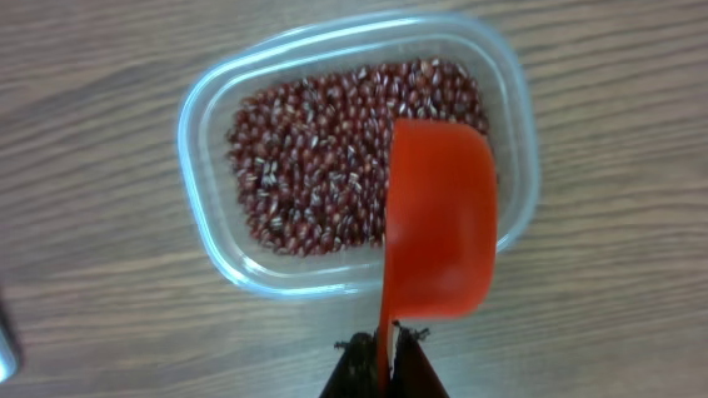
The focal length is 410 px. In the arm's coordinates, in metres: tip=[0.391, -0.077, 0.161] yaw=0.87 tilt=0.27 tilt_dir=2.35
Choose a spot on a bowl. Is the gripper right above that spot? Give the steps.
Bowl: pixel (343, 44)
Spot straight below the gripper: (389, 220)
Error right in the image: about -0.021 m
Error up in the image: about 0.092 m
Image right, in the arm's axes = (cos(yaw), sin(yaw)) = (cos(0.87), sin(0.87)) = (0.645, 0.764)
Image up, in the arm's axes = (-sin(yaw), cos(yaw)) = (-0.764, 0.645)
Move = error right * image right + error up * image up = -0.021 * (0.645, 0.764) + 0.092 * (-0.764, 0.645) = (-0.084, 0.043) m
New position = tip + move = (0.391, -0.077) + (-0.084, 0.043) = (0.307, -0.034) m
Distance to move = sqrt((-0.084)^2 + 0.043^2) = 0.094 m
Lined up (within 0.02 m)? 0.094 >= 0.02, so no
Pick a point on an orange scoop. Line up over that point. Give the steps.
Orange scoop: pixel (427, 292)
Spot straight below the gripper: (389, 220)
Error right in the image: about 0.008 m
Error up in the image: about 0.014 m, ignoring height (the point only appears below the landing spot because of the viewpoint)
Image right, in the arm's axes = (cos(yaw), sin(yaw)) = (cos(0.87), sin(0.87)) = (0.645, 0.764)
Image up, in the arm's axes = (-sin(yaw), cos(yaw)) = (-0.764, 0.645)
Move = error right * image right + error up * image up = 0.008 * (0.645, 0.764) + 0.014 * (-0.764, 0.645) = (-0.006, 0.015) m
New position = tip + move = (0.391, -0.077) + (-0.006, 0.015) = (0.385, -0.062) m
Distance to move = sqrt((-0.006)^2 + 0.015^2) = 0.016 m
Lined up before the move (within 0.02 m)? 0.016 < 0.02, so yes
